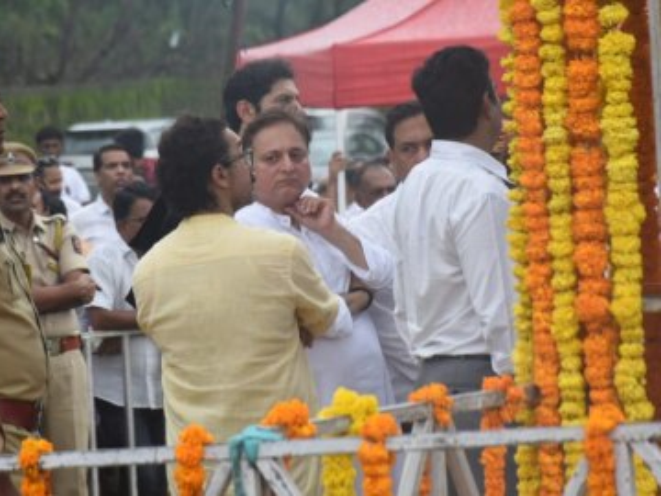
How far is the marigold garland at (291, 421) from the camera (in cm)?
789.0
